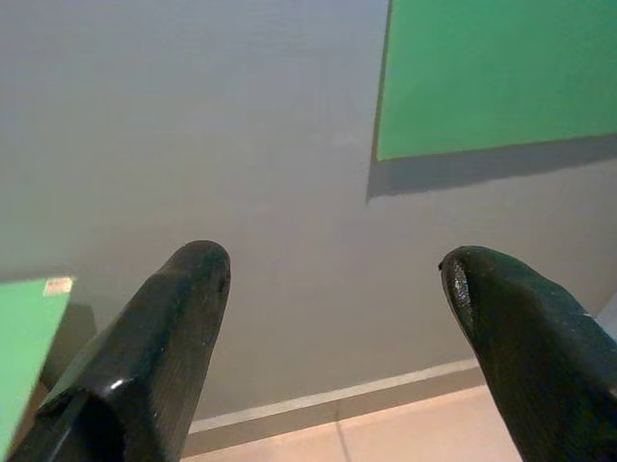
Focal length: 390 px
Depth-wise, the point at (251, 234) or the point at (120, 186): which comes first?
[1] the point at (120, 186)
[2] the point at (251, 234)
=> 1
The point at (172, 394) — depth?
[1] 11.2 centimetres
[2] 2.2 centimetres
[3] 6.5 centimetres
[4] 3.7 centimetres
=> 3
Is the separation between the point at (575, 328) and the camera under 3.2 centimetres?
[1] No
[2] Yes
=> 1
Distance of the point at (177, 230) from the lens?
[1] 46.7 centimetres
[2] 94.2 centimetres
=> 1
How far off is the point at (428, 15) from whoever took this picture?
[1] 53.0 centimetres
[2] 76.4 centimetres
[3] 36.8 centimetres
=> 3
